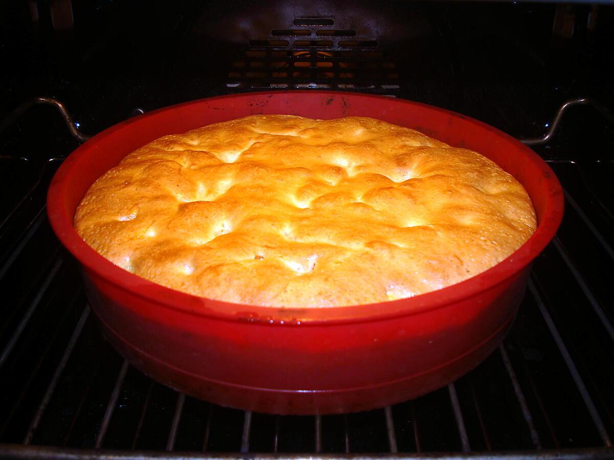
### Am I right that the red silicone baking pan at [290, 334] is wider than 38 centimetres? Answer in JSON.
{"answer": false}

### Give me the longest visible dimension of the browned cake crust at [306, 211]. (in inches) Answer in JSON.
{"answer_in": 10.6}

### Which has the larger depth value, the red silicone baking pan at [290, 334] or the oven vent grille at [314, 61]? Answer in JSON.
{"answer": "oven vent grille"}

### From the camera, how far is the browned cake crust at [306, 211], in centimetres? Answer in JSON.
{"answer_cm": 50.6}

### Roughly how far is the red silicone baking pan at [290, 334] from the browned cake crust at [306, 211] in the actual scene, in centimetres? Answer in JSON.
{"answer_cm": 10.9}

